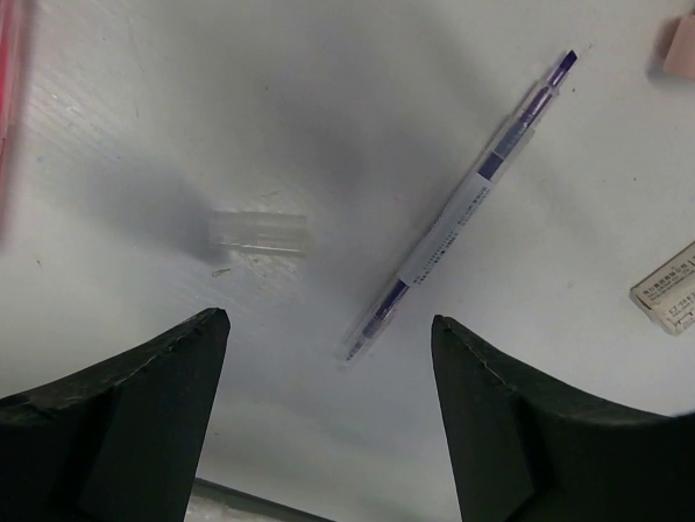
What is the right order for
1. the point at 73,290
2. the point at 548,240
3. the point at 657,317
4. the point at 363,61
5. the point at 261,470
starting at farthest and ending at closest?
1. the point at 261,470
2. the point at 657,317
3. the point at 548,240
4. the point at 73,290
5. the point at 363,61

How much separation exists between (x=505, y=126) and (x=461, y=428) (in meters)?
0.100

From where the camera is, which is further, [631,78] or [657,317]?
[657,317]

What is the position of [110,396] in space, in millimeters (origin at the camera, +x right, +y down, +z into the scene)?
(-42, 24, 79)

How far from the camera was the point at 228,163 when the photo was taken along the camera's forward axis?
144mm

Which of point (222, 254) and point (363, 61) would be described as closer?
point (363, 61)

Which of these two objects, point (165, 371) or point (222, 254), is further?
point (222, 254)

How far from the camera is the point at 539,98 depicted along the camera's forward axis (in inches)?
5.93

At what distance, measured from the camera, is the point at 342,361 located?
202 mm

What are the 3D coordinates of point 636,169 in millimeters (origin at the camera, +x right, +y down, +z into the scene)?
(111, -35, 176)

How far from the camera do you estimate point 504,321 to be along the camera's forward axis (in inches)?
8.20

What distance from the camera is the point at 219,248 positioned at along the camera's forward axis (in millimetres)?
160

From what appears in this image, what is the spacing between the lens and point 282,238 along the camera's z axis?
162 millimetres

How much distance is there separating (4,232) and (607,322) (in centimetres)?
25.2

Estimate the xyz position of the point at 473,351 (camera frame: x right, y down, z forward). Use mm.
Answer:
(29, 21, 107)

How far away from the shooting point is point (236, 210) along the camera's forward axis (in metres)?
0.153

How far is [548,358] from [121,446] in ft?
0.678

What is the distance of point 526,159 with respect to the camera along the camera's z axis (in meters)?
0.164

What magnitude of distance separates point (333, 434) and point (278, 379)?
0.169ft

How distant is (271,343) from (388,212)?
0.072 metres

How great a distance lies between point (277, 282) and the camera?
0.565 ft

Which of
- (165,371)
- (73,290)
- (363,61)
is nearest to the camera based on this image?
(165,371)

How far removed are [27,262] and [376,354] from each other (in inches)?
5.40
